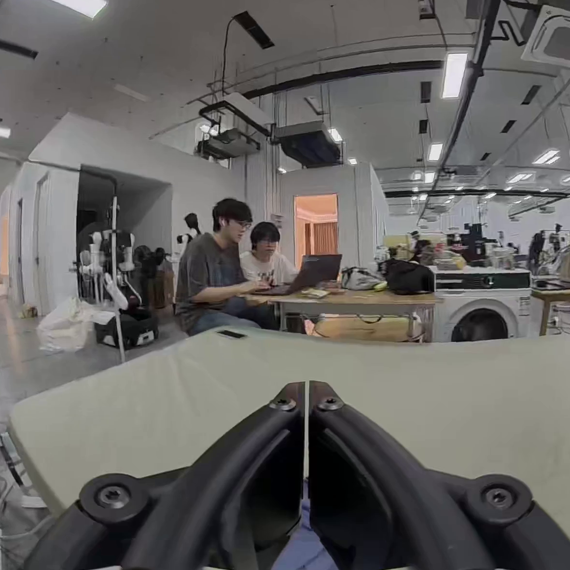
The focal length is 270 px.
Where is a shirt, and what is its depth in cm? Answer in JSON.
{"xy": [206, 266], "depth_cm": 151.3}
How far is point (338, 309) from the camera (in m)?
1.426
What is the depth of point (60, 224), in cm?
277.0
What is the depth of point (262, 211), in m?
6.332
